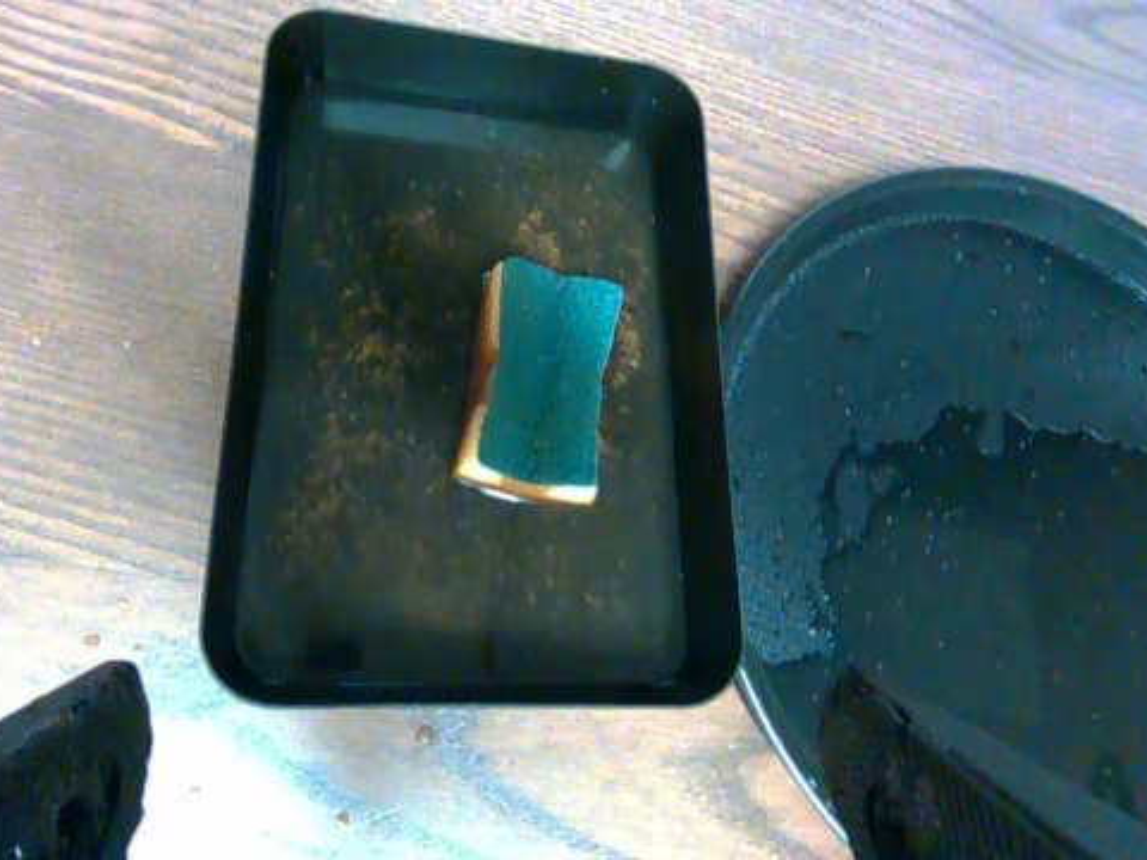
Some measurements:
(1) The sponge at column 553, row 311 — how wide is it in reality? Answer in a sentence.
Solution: To grasp the sponge at column 553, row 311, the gripper must open about 2.0in.
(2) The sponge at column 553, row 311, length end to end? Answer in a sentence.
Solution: Tip to tip, the sponge at column 553, row 311 measures about 3.6in.
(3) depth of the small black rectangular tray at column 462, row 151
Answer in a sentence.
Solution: The small black rectangular tray at column 462, row 151 has a depth from the camera of 13.8in.
